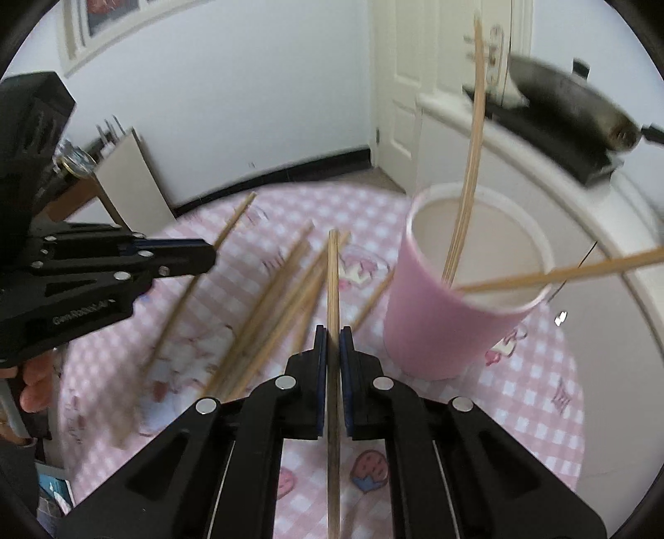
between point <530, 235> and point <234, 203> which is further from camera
Point <234, 203>

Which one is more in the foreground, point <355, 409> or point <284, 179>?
Point <355, 409>

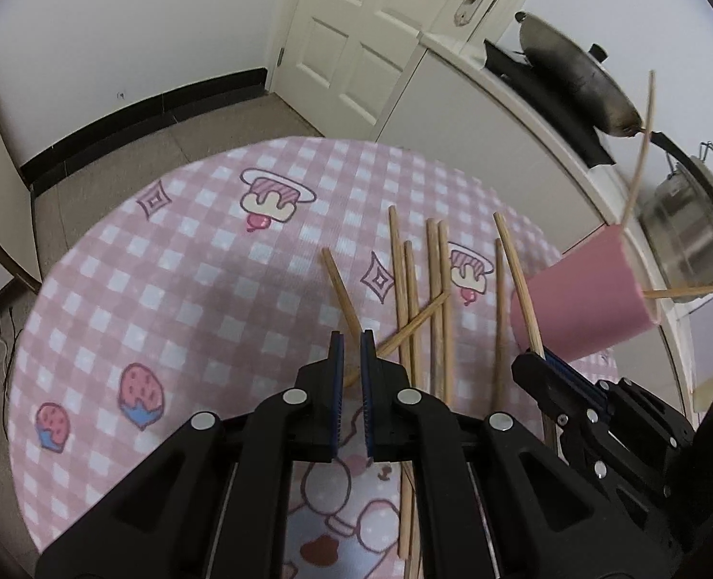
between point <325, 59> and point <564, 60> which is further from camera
Point <325, 59>

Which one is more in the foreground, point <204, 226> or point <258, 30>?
Point <204, 226>

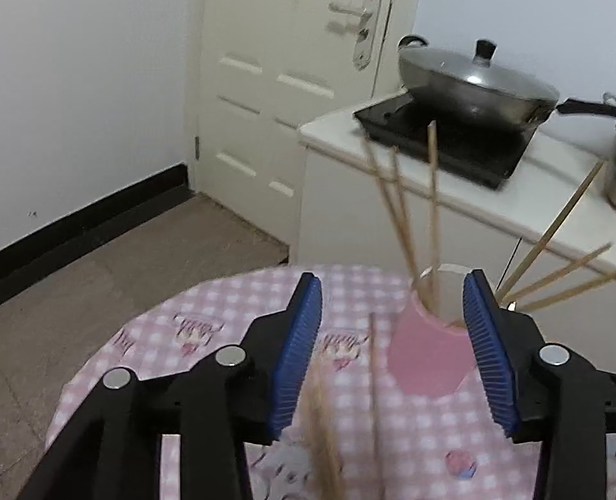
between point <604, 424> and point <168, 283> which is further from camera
Point <168, 283>

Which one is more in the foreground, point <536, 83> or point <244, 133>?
Point <536, 83>

